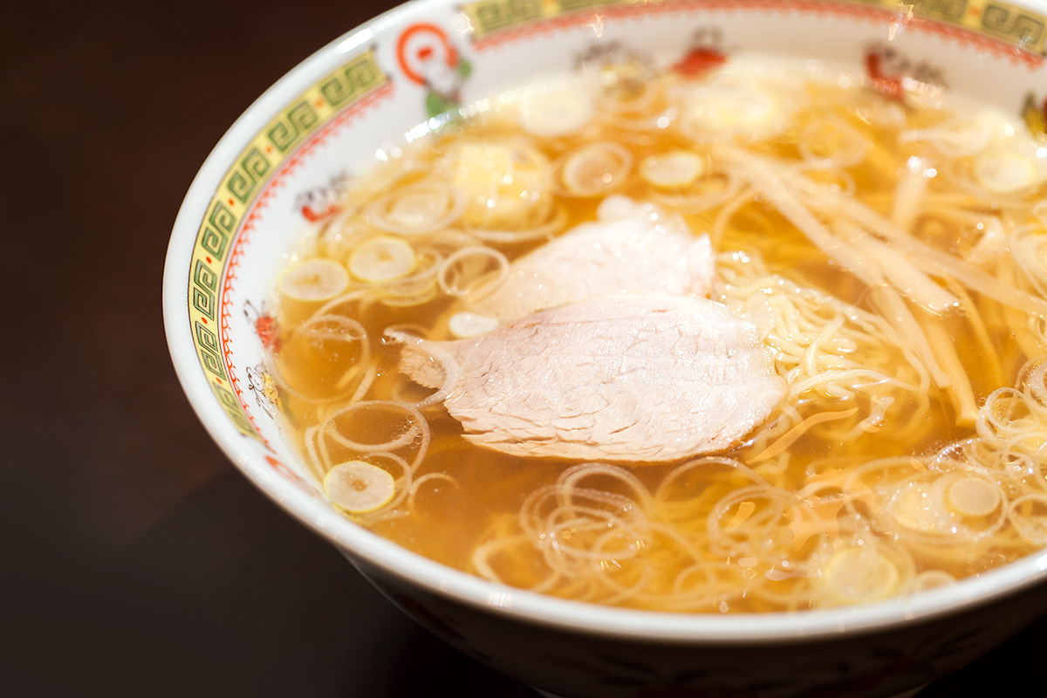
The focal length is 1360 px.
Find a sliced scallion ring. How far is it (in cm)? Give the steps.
Pixel: (358, 487)
Edge pixels: (324, 483), (394, 489)
Size in the image = sqrt((394 - 324)^2 + (489 - 483)^2) = 70 px
Real size ≈ 1.3 cm
Distance = focal length * real size / size in the image = 1360 * 1.3 / 70 = 25.3 cm
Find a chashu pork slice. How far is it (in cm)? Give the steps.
Pixel: (605, 379)
Edge pixels: (401, 369), (781, 379)
Size in the image = sqrt((781 - 401)^2 + (379 - 369)^2) = 380 px
Real size ≈ 7.3 cm
Distance = focal length * real size / size in the image = 1360 * 7.3 / 380 = 26.1 cm
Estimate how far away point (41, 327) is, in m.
0.340
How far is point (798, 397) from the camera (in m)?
0.257
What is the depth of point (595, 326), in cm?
26.6
